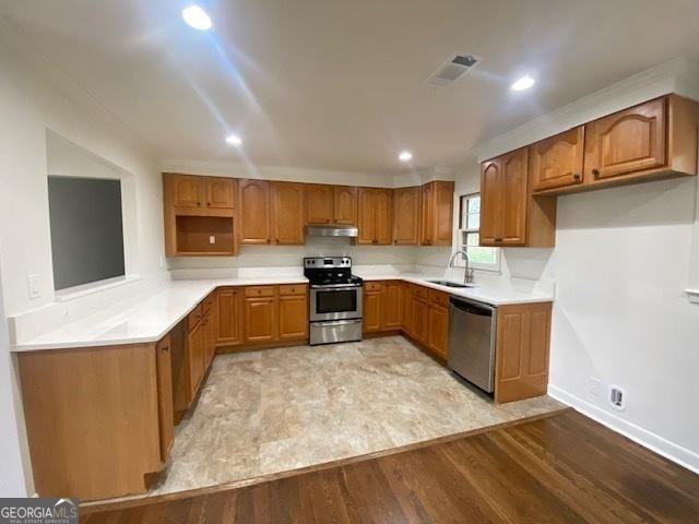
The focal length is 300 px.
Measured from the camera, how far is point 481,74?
1910 mm

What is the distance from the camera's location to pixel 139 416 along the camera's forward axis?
170 centimetres

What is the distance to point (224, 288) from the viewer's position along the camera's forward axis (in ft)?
12.6

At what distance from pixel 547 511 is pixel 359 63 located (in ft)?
9.06

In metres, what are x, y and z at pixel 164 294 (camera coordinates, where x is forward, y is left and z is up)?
(3.10, 1.93, -0.34)

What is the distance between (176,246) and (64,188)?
3.98ft

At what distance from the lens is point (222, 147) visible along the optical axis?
3.41 m

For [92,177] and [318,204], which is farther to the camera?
[318,204]

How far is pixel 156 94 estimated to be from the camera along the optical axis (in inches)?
85.4

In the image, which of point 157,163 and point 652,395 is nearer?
point 652,395

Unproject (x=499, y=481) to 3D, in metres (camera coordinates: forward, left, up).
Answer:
(1.84, -0.93, -1.36)

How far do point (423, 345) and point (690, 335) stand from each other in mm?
2474

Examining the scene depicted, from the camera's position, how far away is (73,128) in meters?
2.03

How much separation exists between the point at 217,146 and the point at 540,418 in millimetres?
4139

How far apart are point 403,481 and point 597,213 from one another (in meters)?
2.54

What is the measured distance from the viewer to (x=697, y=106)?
1891mm

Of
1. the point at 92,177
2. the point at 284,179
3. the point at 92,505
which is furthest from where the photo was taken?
the point at 284,179

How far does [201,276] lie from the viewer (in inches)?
167

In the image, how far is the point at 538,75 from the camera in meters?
1.94

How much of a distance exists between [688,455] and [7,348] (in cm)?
403

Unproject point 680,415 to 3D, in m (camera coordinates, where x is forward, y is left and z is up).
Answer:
(1.98, -2.21, -1.02)

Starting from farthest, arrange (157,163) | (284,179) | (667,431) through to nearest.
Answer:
(284,179)
(157,163)
(667,431)
